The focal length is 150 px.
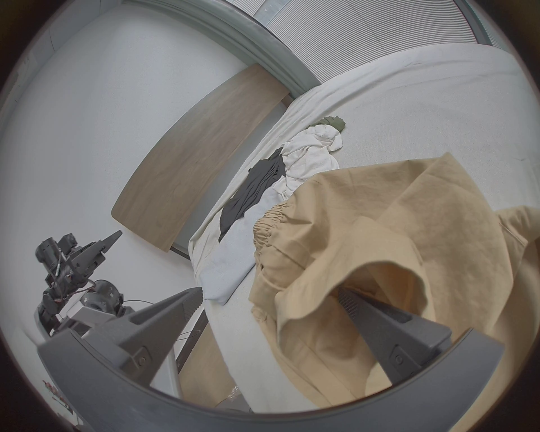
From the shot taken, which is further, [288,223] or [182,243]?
[182,243]

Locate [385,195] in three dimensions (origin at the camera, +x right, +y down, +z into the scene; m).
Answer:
(0.124, -0.023, 0.130)

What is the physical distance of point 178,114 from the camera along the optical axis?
2.270 feet

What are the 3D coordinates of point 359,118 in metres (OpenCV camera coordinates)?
(0.230, -0.251, 0.293)

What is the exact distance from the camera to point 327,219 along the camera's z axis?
0.164 meters

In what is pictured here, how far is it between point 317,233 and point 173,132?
3.038 feet

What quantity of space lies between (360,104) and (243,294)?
0.583m

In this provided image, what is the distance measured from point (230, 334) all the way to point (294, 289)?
24.2 centimetres

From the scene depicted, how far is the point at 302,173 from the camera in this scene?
297 millimetres

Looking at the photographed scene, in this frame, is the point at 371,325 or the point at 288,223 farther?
the point at 288,223

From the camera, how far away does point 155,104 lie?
605 mm

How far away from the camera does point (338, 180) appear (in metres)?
0.173

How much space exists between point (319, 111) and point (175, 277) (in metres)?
1.176

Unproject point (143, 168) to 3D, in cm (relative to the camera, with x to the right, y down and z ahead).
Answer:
(-67.1, -26.1, 60.5)

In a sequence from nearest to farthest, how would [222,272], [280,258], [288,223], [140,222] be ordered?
[280,258] < [288,223] < [222,272] < [140,222]

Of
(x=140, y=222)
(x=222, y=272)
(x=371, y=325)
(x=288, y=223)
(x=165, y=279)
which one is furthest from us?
(x=165, y=279)

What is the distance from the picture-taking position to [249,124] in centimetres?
87.4

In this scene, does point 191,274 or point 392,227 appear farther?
point 191,274

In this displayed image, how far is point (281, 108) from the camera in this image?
1.076 m

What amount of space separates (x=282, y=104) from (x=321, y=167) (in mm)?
1197

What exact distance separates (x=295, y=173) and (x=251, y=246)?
0.190 metres

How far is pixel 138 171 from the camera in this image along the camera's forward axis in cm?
59.3

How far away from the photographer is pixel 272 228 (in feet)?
0.524
